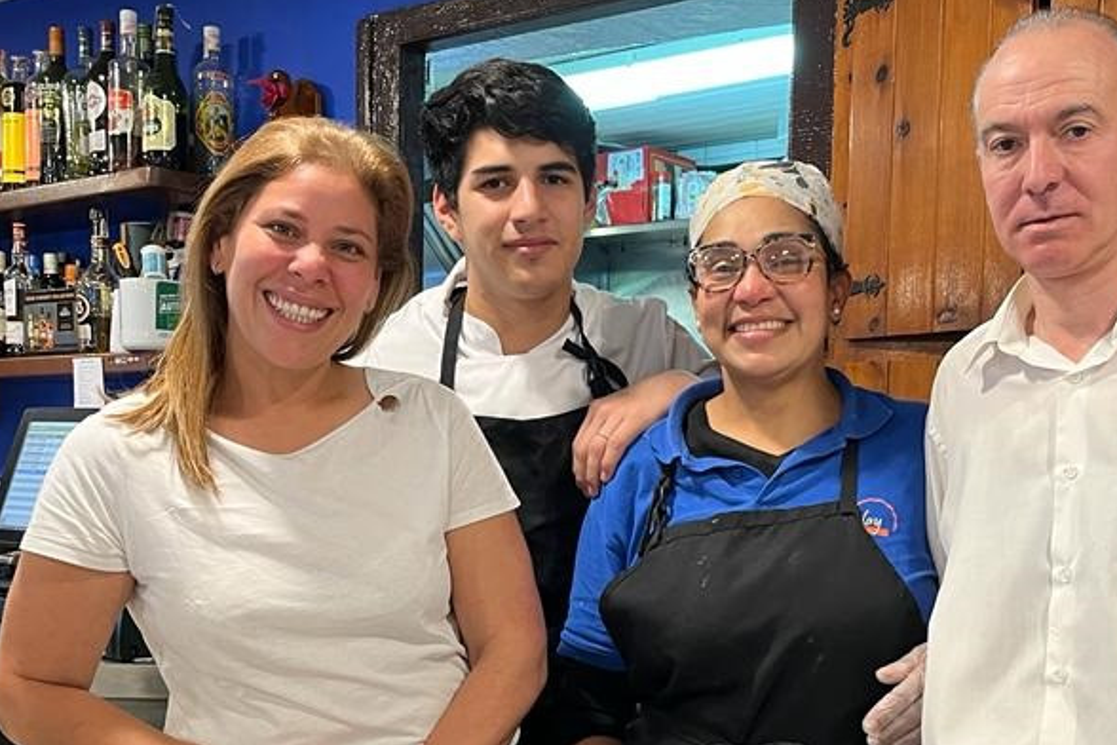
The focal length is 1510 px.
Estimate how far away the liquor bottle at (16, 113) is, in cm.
450.0
